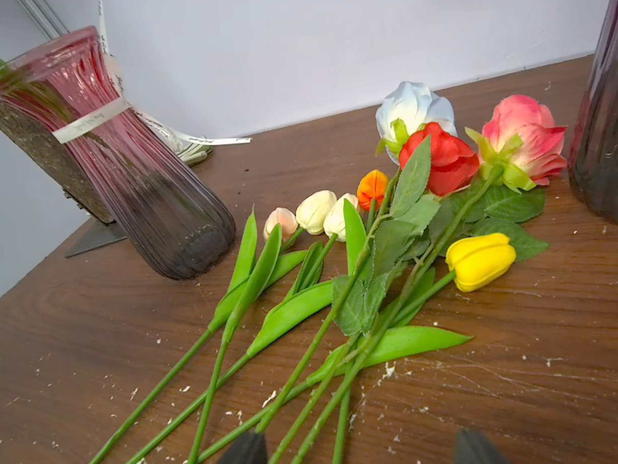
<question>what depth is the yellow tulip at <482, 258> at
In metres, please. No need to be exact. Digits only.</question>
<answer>0.23</answer>
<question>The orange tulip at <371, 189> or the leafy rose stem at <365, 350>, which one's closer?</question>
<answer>leafy rose stem</answer>
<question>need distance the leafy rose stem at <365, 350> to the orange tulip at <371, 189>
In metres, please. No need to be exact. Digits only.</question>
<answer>0.15</answer>
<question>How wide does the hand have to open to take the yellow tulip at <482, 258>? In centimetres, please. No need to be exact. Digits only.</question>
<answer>4</answer>
